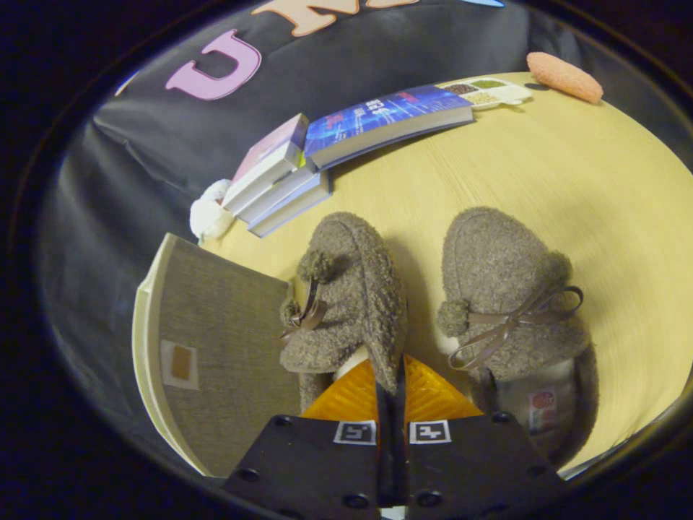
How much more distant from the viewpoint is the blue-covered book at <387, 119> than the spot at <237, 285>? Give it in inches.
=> about 2.3 inches
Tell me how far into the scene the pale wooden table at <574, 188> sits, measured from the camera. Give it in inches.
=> about 5.8 inches
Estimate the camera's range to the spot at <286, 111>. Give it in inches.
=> about 22.3 inches
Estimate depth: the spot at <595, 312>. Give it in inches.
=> about 4.3 inches
